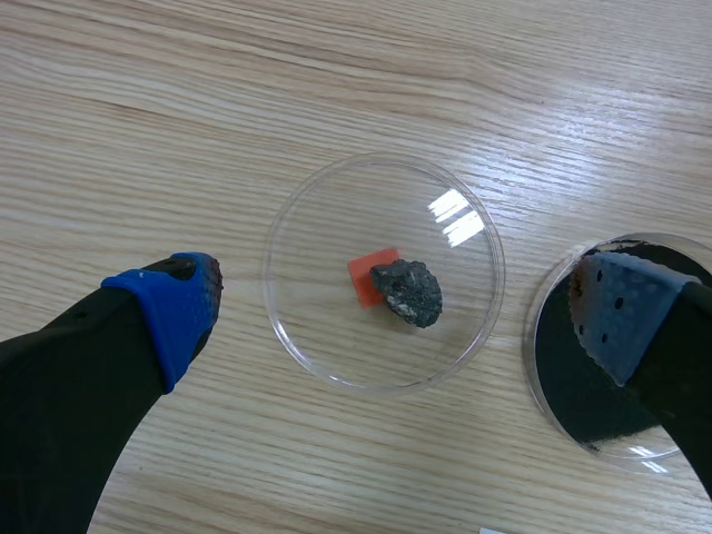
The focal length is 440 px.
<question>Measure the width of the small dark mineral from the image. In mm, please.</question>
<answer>21mm</answer>
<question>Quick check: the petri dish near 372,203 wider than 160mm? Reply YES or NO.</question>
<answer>NO</answer>
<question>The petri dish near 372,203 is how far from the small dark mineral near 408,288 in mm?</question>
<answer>43mm</answer>
